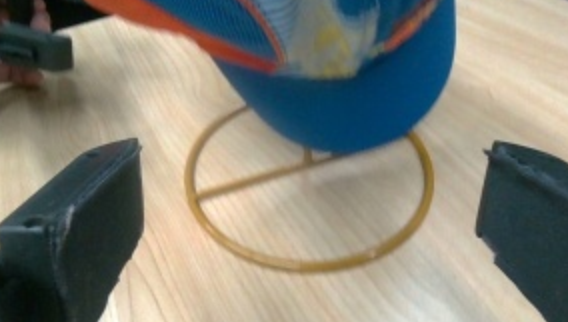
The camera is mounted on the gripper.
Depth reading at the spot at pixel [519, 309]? 21.5 centimetres
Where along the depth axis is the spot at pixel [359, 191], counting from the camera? 27.2 centimetres
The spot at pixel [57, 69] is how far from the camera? 24.9 centimetres
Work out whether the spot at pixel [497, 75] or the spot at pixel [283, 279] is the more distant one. the spot at pixel [497, 75]
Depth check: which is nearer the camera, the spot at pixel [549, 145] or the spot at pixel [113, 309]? the spot at pixel [113, 309]
